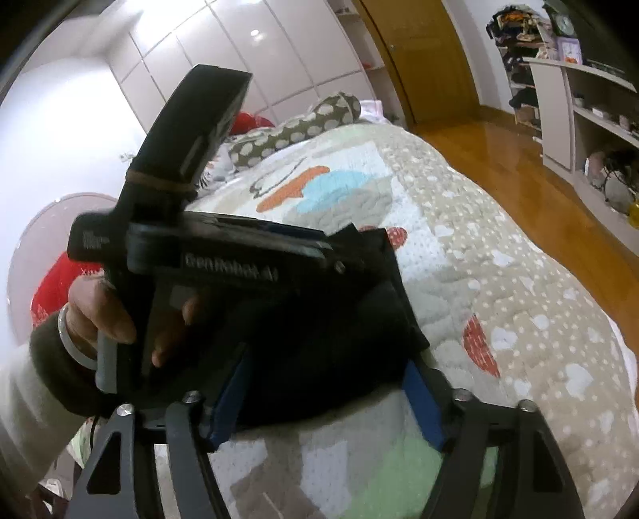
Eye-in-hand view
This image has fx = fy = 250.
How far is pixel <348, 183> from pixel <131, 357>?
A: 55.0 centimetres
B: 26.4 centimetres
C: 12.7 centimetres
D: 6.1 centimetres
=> B
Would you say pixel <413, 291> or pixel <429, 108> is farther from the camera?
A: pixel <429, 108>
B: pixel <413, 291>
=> A
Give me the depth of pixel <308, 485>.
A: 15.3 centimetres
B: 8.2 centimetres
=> B
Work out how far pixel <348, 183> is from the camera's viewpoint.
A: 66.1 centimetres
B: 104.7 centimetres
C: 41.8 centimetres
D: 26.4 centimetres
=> D
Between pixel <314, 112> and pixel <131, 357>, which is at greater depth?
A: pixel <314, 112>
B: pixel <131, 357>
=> A
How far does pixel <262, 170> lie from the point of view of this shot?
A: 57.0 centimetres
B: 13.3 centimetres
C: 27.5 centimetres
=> A
